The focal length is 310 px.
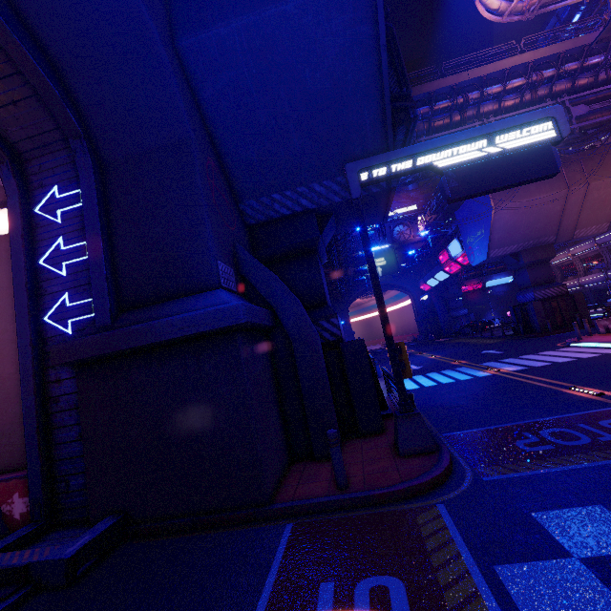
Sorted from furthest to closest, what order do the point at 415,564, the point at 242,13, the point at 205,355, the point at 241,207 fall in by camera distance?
the point at 241,207 > the point at 242,13 > the point at 205,355 > the point at 415,564

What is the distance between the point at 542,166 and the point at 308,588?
9.48 metres

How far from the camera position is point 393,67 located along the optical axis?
9336 mm

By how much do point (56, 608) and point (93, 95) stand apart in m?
9.90

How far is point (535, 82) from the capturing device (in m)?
21.5

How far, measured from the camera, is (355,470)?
659 cm

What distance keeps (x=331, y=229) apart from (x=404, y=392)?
6.85 m

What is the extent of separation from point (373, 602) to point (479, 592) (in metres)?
1.16

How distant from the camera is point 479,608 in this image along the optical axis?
10.3 feet

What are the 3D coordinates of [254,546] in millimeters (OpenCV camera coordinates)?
(-831, 3921, 4969)

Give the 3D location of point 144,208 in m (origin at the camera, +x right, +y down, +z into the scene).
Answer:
(-3.92, -2.36, 7.45)

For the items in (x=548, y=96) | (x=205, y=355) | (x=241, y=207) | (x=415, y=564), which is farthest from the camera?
(x=548, y=96)

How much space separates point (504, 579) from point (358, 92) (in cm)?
1003

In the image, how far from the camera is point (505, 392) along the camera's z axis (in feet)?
35.6

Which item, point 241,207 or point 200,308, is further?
point 241,207

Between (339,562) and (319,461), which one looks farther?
(319,461)

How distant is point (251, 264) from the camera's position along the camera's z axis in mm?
8383

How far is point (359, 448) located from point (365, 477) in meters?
1.72

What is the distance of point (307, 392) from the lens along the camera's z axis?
7.79 meters

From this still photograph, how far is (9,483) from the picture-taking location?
711cm

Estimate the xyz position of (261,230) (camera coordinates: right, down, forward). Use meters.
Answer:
(-1.51, -2.56, 10.42)

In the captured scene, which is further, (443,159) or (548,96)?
(548,96)

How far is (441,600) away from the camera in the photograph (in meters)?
3.34
